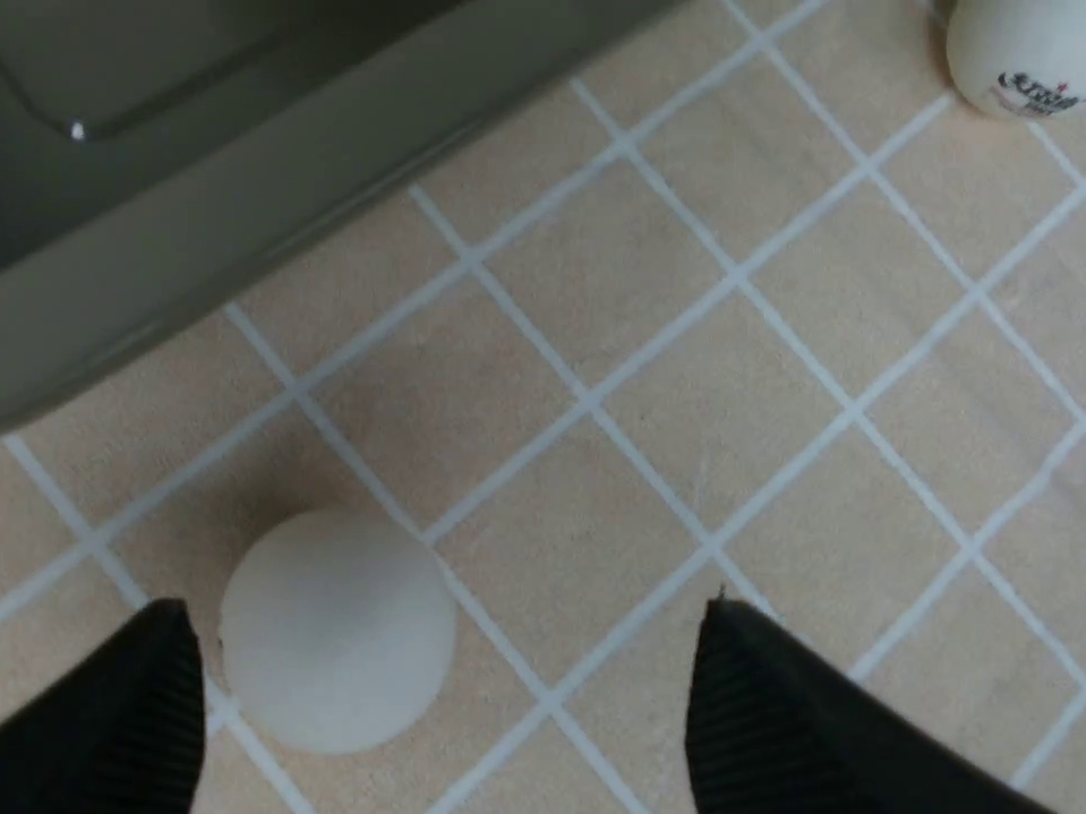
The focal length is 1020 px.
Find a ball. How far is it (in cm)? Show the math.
Pixel: (340, 608)
Endpoints: (338, 511), (338, 754)
Size in the image = 754 - 511 = 243 px
True size ≈ 3.9 cm
Depth = focal length × true size / size in the image = 1020 × 3.9 / 243 = 16.4 cm
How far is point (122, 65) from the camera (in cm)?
21.4
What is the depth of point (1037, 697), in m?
0.222
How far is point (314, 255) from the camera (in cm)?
21.4
